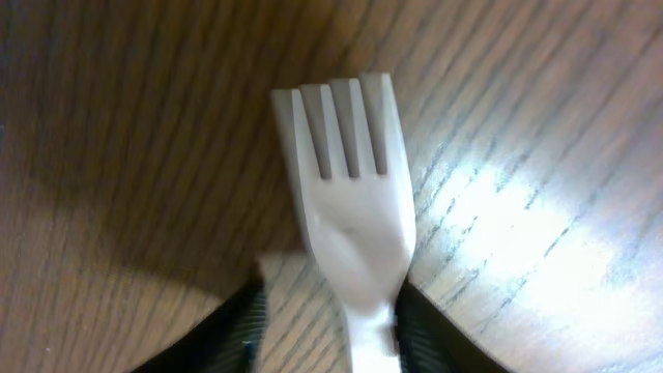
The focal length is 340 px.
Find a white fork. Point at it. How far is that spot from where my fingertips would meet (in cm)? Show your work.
Where the fingertips would meet: pixel (327, 308), depth ≈ 9.5 cm
White fork: pixel (337, 117), depth ≈ 7.1 cm
Ahead = object depth − fingertip depth = 7.1 − 9.5 = -2.4 cm
Right of the fingertips ≈ 0.2 cm
Down from the fingertips ≈ -4.9 cm
Total distance = √(ahead² + right² + down²) = √((-2.4)² + 0.2² + (-4.9)²) = 5.5 cm
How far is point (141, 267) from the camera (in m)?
0.091
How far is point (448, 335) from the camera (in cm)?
6.6
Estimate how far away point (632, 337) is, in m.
0.101
